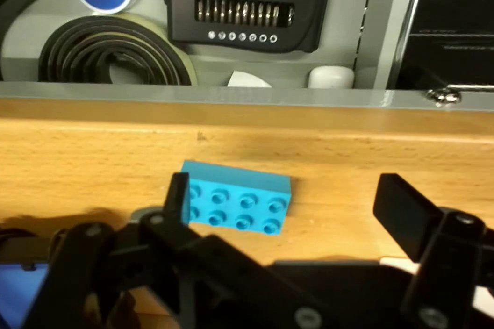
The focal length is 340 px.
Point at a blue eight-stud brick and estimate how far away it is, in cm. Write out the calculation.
Location: (239, 199)
Opposite edges: (229, 228), (238, 168)
Size in the image = sqrt((238 - 229)^2 + (228 - 168)^2) = 61 px
Actual size ≈ 3.6 cm
Depth = focal length * actual size / size in the image = 340 * 3.6 / 61 = 20.1 cm
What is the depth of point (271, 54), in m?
0.329
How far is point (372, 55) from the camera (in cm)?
29.7
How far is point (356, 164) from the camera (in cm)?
19.5
